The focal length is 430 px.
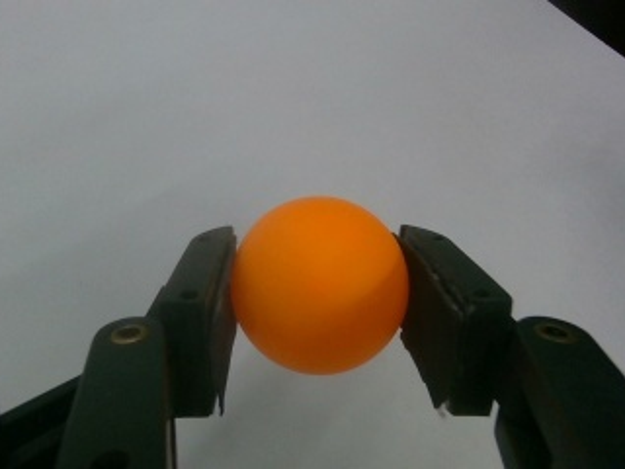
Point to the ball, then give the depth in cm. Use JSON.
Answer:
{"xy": [321, 288], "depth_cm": 7.3}

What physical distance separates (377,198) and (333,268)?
0.164m

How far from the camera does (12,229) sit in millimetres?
158

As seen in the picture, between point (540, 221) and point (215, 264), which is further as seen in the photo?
point (540, 221)

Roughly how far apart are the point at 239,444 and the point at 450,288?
0.366 feet

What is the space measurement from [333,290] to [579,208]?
0.269m

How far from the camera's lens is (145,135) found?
200 millimetres

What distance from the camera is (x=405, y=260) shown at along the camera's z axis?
0.091 meters

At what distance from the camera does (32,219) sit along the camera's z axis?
0.162 meters

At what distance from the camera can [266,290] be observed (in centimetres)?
7.8

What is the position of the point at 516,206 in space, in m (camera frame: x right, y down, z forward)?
(0.121, -0.017, 0.265)

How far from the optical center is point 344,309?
7.6 centimetres

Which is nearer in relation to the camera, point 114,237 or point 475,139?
point 114,237

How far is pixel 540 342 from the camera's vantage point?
0.219 feet

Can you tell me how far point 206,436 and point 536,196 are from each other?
9.38 inches

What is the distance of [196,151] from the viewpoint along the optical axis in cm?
20.6

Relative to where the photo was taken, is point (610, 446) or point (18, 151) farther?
point (18, 151)

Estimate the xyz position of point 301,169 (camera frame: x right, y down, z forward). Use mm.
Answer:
(-6, -34, 223)
